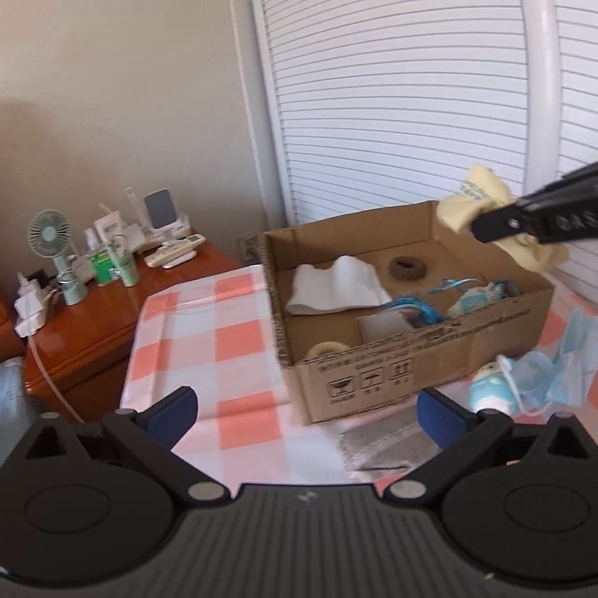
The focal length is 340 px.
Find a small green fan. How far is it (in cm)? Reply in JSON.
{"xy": [48, 231], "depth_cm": 55.4}
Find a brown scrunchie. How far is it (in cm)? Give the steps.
Position in the image: (404, 267)
Opposite edges: (388, 268), (427, 268)
Size in pixels = 427 − 388 = 39 px
Actual size ≈ 4.9 cm
Depth = focal length × actual size ÷ size in pixels = 340 × 4.9 ÷ 39 = 42.7 cm
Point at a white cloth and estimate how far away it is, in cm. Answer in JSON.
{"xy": [350, 285], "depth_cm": 38.5}
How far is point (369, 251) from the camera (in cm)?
47.7
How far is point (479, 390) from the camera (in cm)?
24.4
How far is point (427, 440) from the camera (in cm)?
22.8
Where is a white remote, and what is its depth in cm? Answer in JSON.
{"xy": [174, 250], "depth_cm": 68.5}
